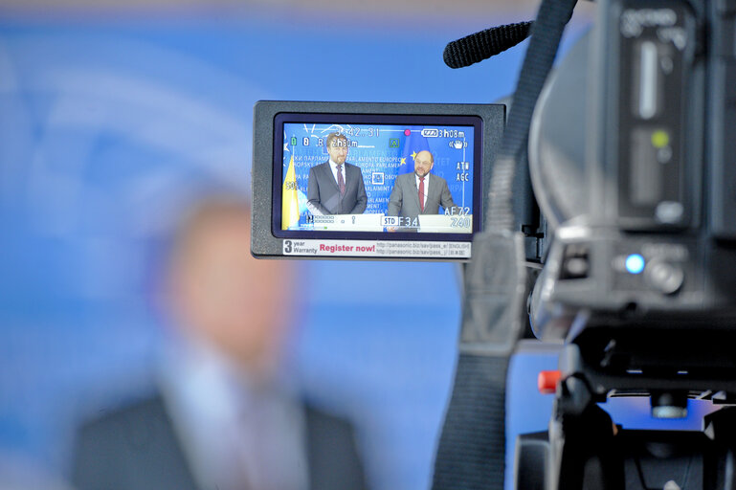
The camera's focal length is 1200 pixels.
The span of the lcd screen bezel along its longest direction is 0.09 m.
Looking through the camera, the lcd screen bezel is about 0.54 m away.
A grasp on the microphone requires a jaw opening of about 0.01 m.
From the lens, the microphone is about 0.45 m away.
